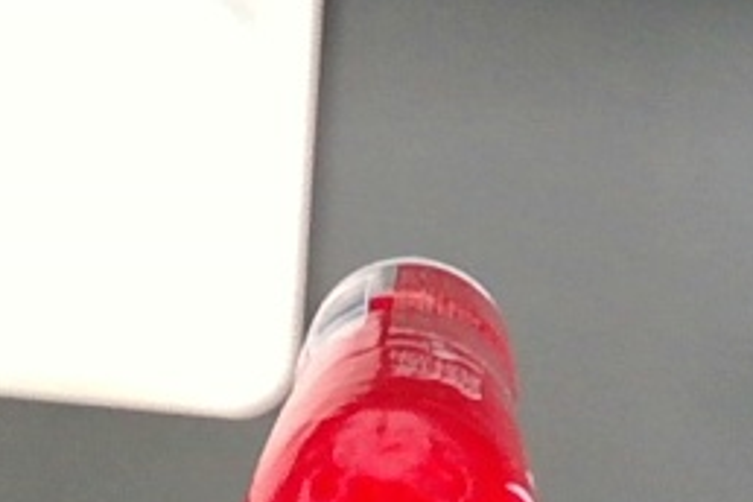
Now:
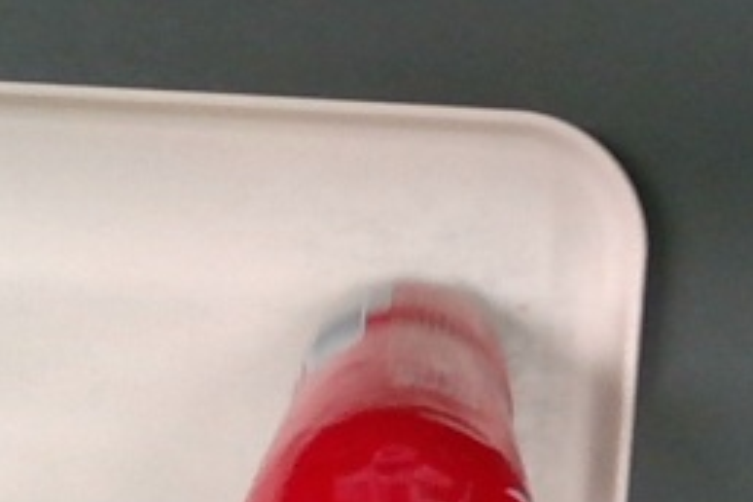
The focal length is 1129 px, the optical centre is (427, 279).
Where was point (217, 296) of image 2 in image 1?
out of view
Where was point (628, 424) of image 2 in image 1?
[316, 60]
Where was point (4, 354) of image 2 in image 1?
out of view
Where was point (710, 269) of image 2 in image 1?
out of view
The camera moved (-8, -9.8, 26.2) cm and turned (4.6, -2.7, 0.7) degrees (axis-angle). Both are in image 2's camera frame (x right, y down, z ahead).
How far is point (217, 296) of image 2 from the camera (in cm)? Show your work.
Same point in image 1: out of view, so can't triangulate
Estimated depth ≈ 29.7 cm
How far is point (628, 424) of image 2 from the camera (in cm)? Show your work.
Same point in image 1: (316, 60)
Lens distortion: small
Without the rotation = (316, 60) rotated by (-4.6, 2.7, -0.7) degrees = (368, 154)
Shift in y = 154 - 424 = -270 px
Pixels from centre = 154 - 279 = -125 px
Depth = (focal length × move down - pixels from centre × move ahead) / shift = (1129 × (-9.8) - (-125) × 26.2) / (-270) = (-11064.2 - (-3275)) / (-270) = -7789.2 / (-270) = 28.8 cm
